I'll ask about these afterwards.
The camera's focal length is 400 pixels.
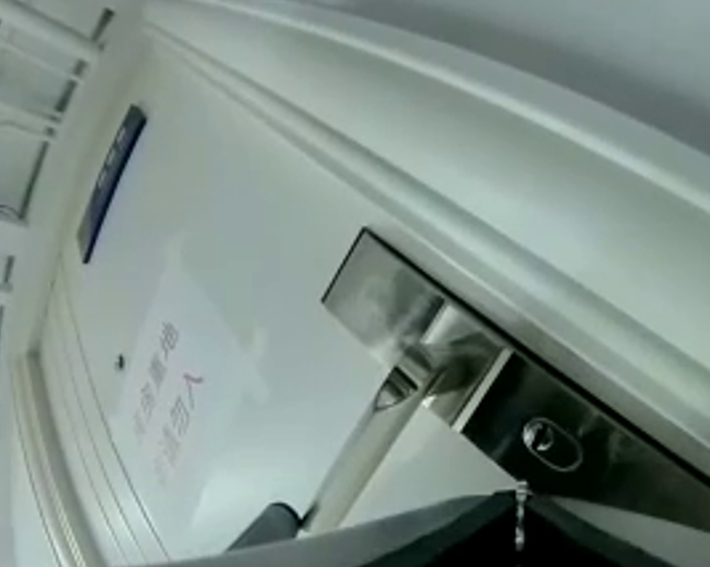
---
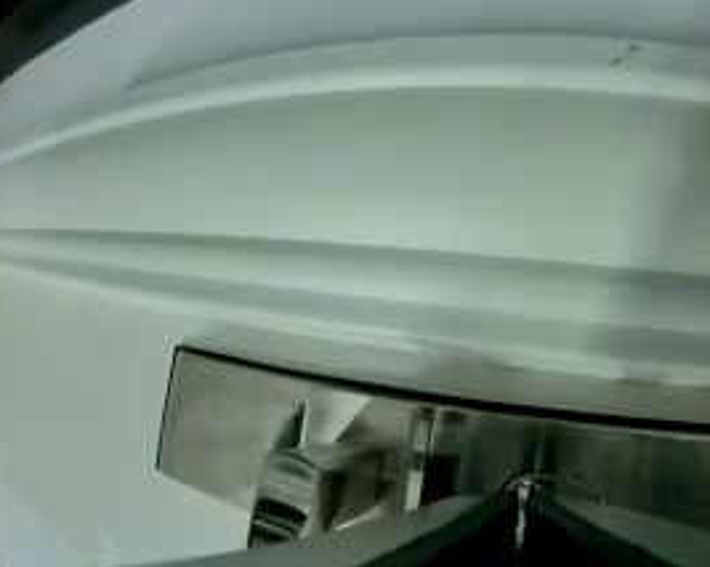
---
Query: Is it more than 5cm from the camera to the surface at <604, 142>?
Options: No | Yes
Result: Yes
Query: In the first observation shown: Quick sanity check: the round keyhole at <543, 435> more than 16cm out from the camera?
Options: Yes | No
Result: Yes
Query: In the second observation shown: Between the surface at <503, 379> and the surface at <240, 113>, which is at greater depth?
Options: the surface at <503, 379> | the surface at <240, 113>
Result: the surface at <240, 113>
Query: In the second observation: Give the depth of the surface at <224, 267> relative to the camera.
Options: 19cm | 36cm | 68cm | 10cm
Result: 19cm
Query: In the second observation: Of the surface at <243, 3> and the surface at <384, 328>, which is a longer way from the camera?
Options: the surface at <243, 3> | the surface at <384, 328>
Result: the surface at <243, 3>
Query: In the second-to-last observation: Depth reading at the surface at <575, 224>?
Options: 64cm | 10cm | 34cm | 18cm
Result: 18cm
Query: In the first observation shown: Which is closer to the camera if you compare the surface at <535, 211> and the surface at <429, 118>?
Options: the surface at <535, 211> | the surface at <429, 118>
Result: the surface at <535, 211>
